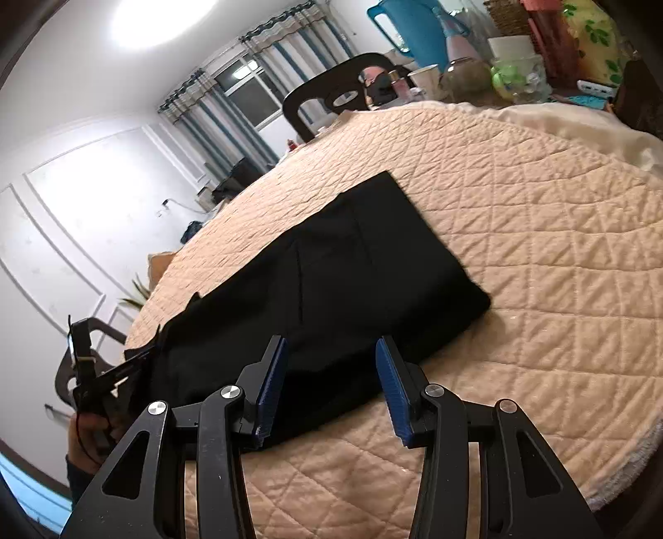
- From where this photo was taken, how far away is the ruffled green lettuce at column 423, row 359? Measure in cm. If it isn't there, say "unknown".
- unknown
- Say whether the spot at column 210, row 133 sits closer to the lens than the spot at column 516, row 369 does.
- No.
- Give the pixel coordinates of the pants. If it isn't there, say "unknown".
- column 340, row 282
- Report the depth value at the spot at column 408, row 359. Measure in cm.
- Close to 12.4 cm.
